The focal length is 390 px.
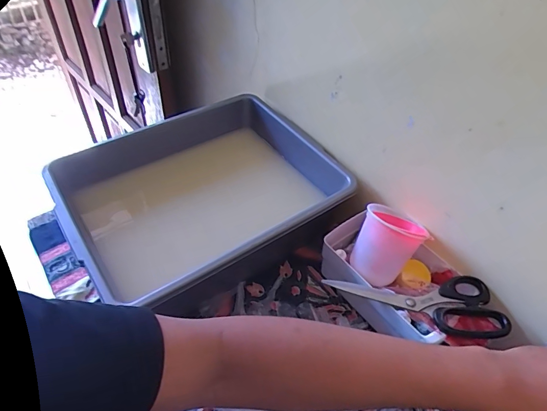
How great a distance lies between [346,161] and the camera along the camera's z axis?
25.04 inches

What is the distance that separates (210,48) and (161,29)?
123 mm

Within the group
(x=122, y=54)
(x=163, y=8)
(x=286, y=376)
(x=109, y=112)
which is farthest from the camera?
(x=109, y=112)

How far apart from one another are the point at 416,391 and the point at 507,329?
194mm

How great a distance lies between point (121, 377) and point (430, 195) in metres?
0.422

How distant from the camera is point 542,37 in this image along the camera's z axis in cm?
34.5

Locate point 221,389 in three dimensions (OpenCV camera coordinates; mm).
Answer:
(-43, 152, 321)

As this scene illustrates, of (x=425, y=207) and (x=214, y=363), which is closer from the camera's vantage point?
(x=214, y=363)

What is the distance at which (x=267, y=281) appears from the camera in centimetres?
59.3

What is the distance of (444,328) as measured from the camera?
0.466 metres

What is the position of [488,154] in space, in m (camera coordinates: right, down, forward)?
(0.236, -0.056, 0.427)

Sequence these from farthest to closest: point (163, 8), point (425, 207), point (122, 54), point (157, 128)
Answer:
point (122, 54) → point (163, 8) → point (157, 128) → point (425, 207)

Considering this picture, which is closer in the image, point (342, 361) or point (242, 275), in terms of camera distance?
point (342, 361)

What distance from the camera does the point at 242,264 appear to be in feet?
1.914

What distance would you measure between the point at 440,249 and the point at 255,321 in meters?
0.281

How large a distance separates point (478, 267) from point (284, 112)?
0.401 m

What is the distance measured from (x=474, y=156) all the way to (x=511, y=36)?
0.129 m

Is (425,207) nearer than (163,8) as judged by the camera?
Yes

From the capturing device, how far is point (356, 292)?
1.620 ft

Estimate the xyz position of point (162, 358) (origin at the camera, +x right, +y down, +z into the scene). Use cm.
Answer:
(-8.5, 11.7, 29.8)

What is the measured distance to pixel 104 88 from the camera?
1162 millimetres

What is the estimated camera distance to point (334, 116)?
0.605m

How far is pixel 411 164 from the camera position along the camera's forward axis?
1.754 feet
